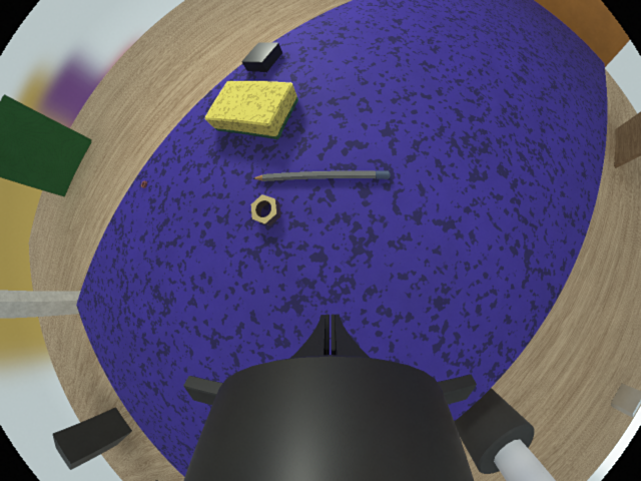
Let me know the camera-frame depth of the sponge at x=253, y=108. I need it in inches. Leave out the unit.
8.3

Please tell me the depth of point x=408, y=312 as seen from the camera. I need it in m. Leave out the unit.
0.195

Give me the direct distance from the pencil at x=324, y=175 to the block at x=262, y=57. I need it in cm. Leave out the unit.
20.3

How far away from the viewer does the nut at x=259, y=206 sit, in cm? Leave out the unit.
22.3

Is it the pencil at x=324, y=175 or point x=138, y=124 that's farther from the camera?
point x=138, y=124

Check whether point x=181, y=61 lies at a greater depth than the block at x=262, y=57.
yes

